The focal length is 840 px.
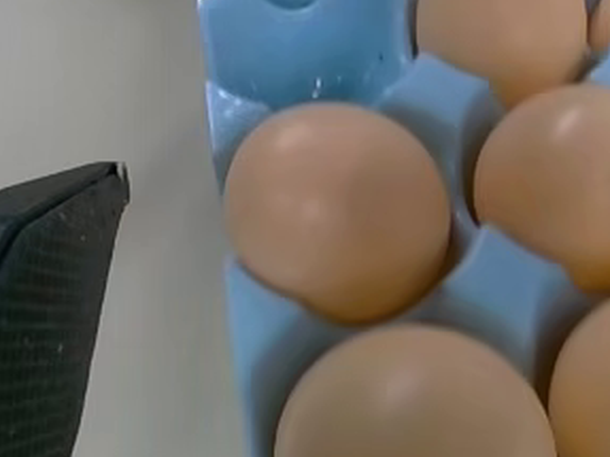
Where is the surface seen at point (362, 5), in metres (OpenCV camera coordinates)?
(0.014, -0.056, 0.207)

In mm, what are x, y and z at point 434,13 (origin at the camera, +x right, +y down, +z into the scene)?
(31, -51, 193)

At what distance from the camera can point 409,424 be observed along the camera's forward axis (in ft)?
0.422

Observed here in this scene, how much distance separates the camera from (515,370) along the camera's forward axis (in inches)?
5.44

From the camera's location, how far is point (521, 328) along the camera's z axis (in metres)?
0.149

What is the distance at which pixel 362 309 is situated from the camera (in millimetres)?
157

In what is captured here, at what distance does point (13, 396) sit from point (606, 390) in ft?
0.312

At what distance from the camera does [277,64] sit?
0.211 metres

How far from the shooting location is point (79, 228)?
90mm

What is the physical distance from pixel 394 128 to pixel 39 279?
0.318 feet

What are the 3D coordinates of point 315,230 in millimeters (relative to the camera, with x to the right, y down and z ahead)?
(2, 0, 153)

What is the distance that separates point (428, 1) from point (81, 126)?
0.304 ft

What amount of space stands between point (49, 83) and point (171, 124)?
1.48 inches

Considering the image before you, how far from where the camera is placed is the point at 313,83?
0.702 feet

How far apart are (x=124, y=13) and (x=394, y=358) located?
0.507 ft

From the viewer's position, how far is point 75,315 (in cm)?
9.0

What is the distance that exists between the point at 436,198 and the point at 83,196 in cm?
8.5

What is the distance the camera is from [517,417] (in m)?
0.130
